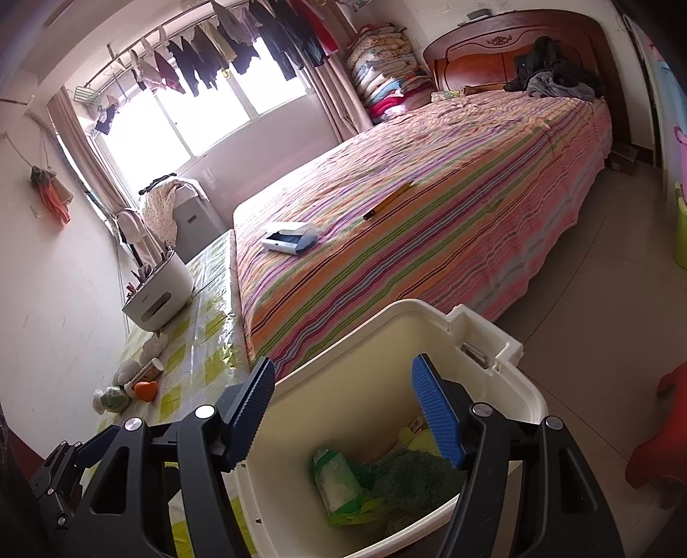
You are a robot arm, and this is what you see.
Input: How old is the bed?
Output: Can't tell from the photo.
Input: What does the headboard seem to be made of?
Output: Polished brown wood.
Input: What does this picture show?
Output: A bedroom with a striped bed, clothes hanging by a bright window, a table with a checked cover, and an open cream bin in front of a gripper's two jaws.
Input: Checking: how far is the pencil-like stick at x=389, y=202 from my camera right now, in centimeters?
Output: 42.1
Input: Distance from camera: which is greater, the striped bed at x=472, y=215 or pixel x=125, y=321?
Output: pixel x=125, y=321
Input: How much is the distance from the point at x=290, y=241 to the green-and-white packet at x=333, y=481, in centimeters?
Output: 37.1
